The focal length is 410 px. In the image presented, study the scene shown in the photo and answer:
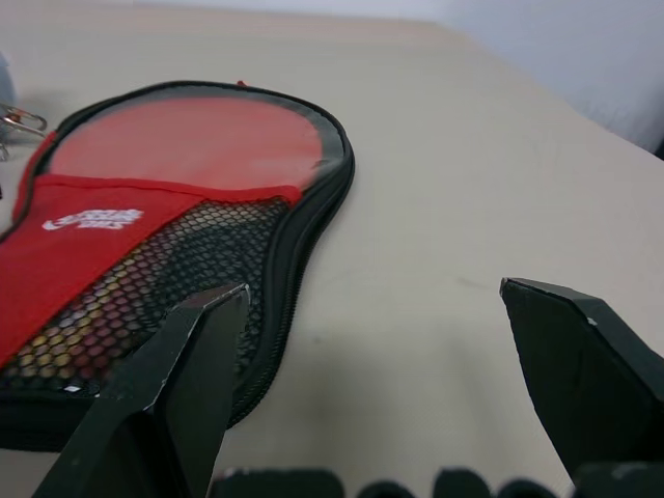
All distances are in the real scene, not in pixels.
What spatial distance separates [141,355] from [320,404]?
0.08 metres

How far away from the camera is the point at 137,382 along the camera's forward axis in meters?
0.06

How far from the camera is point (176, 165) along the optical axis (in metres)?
0.22

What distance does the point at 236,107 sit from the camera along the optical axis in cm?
28.8

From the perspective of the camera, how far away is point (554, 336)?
0.08 metres

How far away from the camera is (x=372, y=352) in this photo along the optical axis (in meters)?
0.15

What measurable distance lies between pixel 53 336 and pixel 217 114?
7.61 inches

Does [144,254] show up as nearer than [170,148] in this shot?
Yes

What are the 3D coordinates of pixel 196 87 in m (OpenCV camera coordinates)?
(-0.099, -0.122, 0.304)

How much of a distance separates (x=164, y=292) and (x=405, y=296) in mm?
98

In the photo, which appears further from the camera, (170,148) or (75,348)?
(170,148)

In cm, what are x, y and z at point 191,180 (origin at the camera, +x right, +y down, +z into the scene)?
(-7.0, -3.6, 20.7)

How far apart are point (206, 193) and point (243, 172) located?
3.3 centimetres

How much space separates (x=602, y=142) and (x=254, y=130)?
0.29 meters

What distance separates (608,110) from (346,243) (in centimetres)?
89.3

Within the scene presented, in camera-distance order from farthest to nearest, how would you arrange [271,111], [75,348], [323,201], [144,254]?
1. [271,111]
2. [323,201]
3. [144,254]
4. [75,348]

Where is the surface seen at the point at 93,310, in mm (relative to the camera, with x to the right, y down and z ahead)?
(-76, 20, 132)

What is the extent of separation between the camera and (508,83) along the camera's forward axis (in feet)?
1.47

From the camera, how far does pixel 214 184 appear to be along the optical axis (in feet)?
0.68

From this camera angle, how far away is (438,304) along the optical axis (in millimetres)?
176

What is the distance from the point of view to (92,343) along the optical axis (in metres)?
0.12

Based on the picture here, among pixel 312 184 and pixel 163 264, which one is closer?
pixel 163 264

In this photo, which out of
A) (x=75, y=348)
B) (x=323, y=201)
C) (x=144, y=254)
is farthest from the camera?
(x=323, y=201)
